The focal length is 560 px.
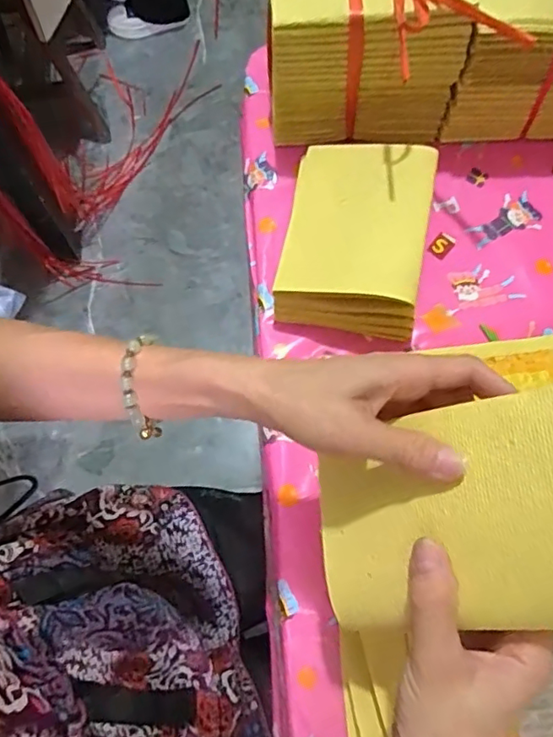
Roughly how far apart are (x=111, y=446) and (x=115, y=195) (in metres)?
0.64

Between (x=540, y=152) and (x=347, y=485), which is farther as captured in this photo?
(x=540, y=152)

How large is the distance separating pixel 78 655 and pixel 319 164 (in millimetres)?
450

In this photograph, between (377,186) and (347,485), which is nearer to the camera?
(347,485)

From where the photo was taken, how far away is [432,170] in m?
0.48

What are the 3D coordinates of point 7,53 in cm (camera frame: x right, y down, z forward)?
(-78.8, -92.6, 167.0)

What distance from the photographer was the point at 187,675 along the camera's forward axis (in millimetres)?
507

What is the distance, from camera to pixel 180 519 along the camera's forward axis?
1.941 feet

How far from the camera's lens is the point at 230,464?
121.5 cm

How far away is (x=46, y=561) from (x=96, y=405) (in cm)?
18.9

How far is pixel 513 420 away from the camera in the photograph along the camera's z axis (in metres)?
0.27

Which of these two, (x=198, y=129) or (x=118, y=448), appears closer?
(x=118, y=448)

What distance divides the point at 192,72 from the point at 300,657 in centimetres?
156.3

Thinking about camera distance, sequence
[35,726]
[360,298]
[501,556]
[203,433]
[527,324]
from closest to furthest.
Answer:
[501,556] < [35,726] < [360,298] < [527,324] < [203,433]

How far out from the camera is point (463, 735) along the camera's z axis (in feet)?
0.86

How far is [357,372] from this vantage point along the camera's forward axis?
292 mm

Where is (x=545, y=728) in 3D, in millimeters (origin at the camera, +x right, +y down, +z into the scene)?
(173, 231, 360)

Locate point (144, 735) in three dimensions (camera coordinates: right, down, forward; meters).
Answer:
(-0.098, 0.276, 0.430)

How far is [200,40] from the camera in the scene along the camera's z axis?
1.62m

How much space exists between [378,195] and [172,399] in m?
0.27

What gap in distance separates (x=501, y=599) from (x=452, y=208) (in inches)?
15.13

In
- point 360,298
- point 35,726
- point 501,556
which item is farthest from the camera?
point 360,298

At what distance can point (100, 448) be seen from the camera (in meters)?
1.25
